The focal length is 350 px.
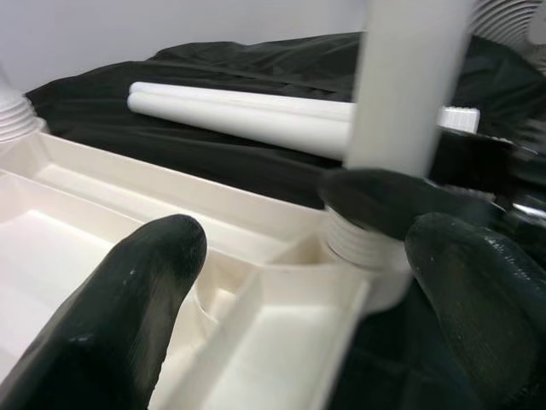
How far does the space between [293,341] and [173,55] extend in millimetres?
589

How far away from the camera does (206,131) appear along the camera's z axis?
38.7cm

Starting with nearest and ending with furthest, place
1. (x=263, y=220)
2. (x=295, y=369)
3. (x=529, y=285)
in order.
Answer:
1. (x=529, y=285)
2. (x=295, y=369)
3. (x=263, y=220)

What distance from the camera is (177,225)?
0.092 meters

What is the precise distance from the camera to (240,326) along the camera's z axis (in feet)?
0.589

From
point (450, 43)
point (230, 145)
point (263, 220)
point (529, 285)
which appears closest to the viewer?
point (529, 285)

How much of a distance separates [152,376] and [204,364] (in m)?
0.102

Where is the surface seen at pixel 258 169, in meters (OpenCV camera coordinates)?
(-0.019, -0.033, 0.325)

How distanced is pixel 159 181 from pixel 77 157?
97 mm

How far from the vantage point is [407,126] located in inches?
5.03

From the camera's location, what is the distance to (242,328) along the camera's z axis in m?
0.181

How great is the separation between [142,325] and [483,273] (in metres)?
0.067

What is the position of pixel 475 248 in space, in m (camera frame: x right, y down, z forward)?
(0.042, 0.009, 0.073)

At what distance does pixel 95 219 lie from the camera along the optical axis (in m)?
0.253

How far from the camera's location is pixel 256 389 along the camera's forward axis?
0.159 m

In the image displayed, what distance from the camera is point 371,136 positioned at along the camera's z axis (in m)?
0.134

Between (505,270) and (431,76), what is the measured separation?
78mm

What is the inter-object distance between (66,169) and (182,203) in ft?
0.464

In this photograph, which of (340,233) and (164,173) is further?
(164,173)

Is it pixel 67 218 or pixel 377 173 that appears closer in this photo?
pixel 377 173

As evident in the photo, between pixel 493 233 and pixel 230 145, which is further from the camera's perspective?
pixel 230 145

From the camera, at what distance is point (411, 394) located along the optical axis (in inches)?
6.55

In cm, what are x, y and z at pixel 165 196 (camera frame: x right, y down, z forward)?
(-9.3, -0.7, 28.3)
